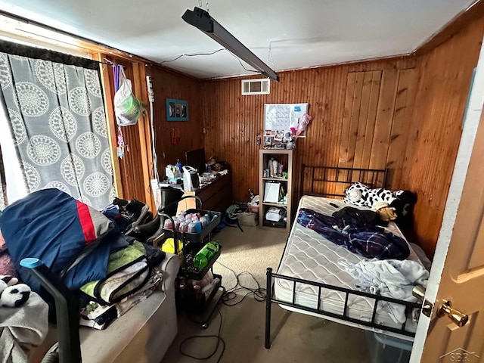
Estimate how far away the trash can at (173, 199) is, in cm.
213.5
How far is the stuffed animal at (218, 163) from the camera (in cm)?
401.2
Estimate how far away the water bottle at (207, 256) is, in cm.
190.3
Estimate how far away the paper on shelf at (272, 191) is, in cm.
353.7
